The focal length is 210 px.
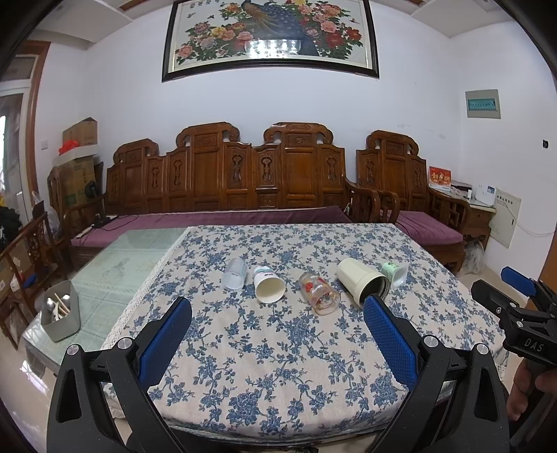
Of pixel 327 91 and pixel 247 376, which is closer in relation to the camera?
pixel 247 376

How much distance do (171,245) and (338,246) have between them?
0.643 metres

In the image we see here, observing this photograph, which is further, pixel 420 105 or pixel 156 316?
pixel 420 105

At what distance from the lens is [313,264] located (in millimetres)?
651

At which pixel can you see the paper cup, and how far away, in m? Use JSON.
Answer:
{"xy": [268, 288], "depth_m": 0.485}

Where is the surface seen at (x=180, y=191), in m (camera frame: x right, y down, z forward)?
(-0.769, -0.357, 1.542)

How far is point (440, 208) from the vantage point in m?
1.335

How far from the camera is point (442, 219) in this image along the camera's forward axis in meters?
1.303

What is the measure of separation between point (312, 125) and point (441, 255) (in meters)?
1.296

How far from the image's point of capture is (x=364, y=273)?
456mm

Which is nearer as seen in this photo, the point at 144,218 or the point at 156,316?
the point at 156,316

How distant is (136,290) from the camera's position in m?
0.503

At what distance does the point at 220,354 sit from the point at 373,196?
99.5 centimetres

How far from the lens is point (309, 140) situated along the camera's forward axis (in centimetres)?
148.7

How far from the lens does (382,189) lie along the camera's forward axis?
154.3 cm

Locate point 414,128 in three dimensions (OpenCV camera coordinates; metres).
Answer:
(1.195, -0.949, 1.421)

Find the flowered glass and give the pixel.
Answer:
(319, 293)

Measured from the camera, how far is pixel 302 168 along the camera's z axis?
153.0cm

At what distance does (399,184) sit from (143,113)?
2.282 m
